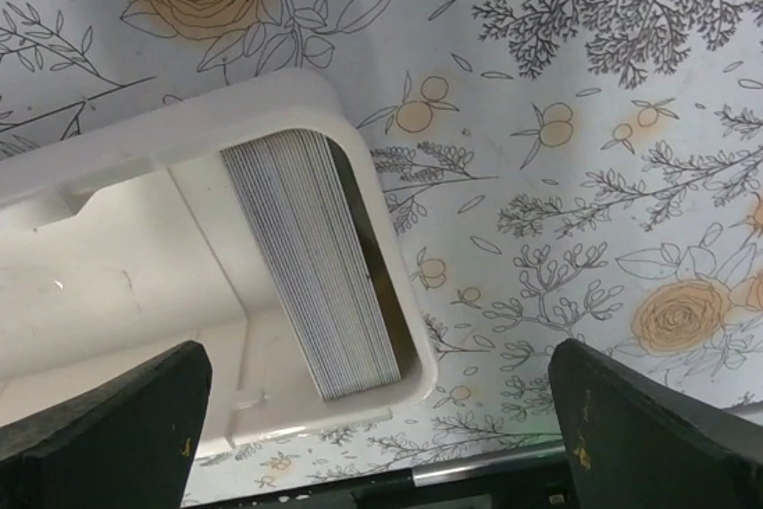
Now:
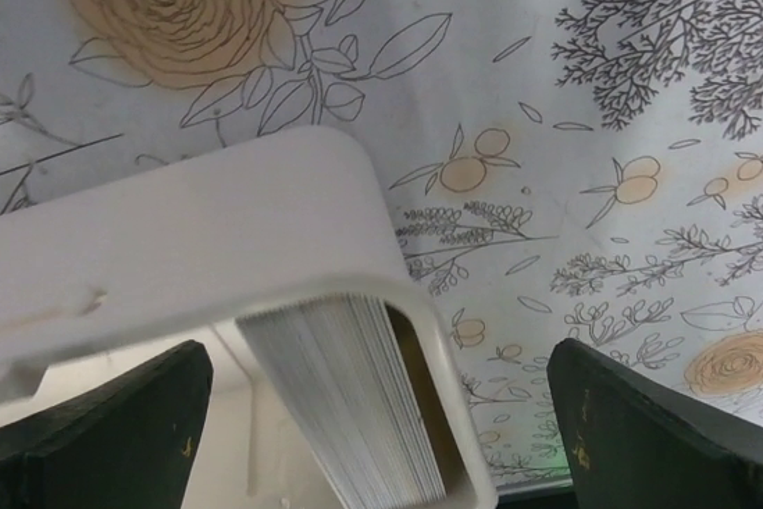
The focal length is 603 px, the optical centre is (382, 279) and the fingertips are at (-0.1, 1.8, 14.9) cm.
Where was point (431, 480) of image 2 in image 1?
[387, 362]
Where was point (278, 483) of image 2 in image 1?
[263, 381]
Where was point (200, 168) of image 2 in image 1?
[208, 101]
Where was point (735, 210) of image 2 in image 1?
[643, 155]
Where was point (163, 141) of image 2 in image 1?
[183, 83]
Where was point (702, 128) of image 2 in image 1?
[600, 78]
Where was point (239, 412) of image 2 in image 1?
[235, 334]
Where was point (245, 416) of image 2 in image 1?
[240, 336]
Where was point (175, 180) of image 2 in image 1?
[189, 109]
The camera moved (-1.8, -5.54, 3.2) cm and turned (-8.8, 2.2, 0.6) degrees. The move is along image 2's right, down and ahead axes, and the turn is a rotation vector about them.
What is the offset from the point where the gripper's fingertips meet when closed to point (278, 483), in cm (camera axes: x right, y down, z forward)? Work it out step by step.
In image 1: (263, 381)
Lens distortion: small
Corrected for the turn = (263, 381) rotated by (8.8, -2.2, -0.6) degrees = (241, 289)
Parallax in y = 289 - 483 = -194 px
Pixels from centre = 289 - 279 = 10 px
Depth = (focal length * move down - pixels from centre * move ahead) / parallax = (603 * (-5.54) - 10 * 3.2) / (-194) = (-3340.62 - 32) / (-194) = -3372.62 / (-194) = 17.4 cm
Right of the camera = (x - centre x) * depth / focal length = (278 - 382) * 17.4 / 603 = -3.0 cm
Down from the camera = (y - centre y) * depth / focal length = (483 - 279) * 17.4 / 603 = 5.9 cm
From the fingertips = (right, down, depth) - fingertips = (-3.0, 5.9, 17.4) - (-0.1, 1.8, 14.9) = (-2.9, 4.1, 2.5) cm
Between the fingers? no
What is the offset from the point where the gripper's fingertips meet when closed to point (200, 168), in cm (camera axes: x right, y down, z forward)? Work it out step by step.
In image 1: (208, 101)
Lens distortion: small
Corrected for the turn = (208, 101) rotated by (8.8, -2.2, -0.6) degrees = (169, -6)
Parallax in y = -6 - 168 = -174 px
Pixels from centre = -6 - 279 = -285 px
Depth = (focal length * move down - pixels from centre * move ahead) / parallax = (603 * (-5.54) - (-285) * 3.2) / (-174) = (-3340.62 - (-912)) / (-174) = -2428.62 / (-174) = 14.0 cm
Right of the camera = (x - centre x) * depth / focal length = (200 - 382) * 14.0 / 603 = -4.2 cm
Down from the camera = (y - centre y) * depth / focal length = (168 - 279) * 14.0 / 603 = -2.6 cm
From the fingertips = (right, down, depth) - fingertips = (-4.2, -2.6, 14.0) - (-0.1, 1.8, 14.9) = (-4.1, -4.4, -0.9) cm
Between the fingers? no
